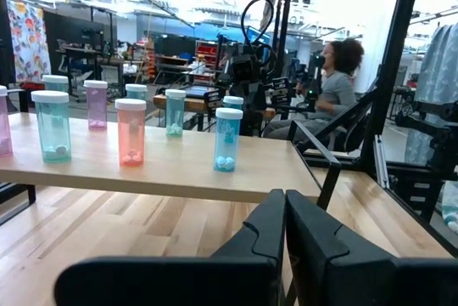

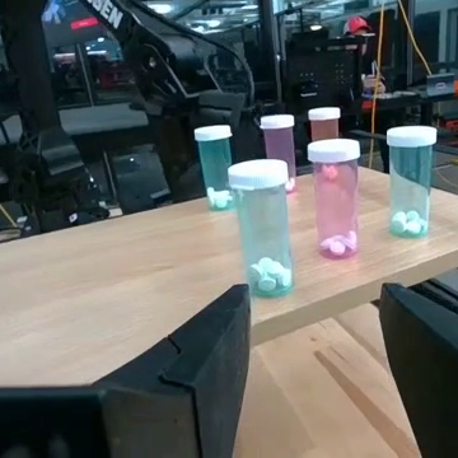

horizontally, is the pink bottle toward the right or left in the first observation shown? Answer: left
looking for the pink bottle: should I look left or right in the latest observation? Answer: right
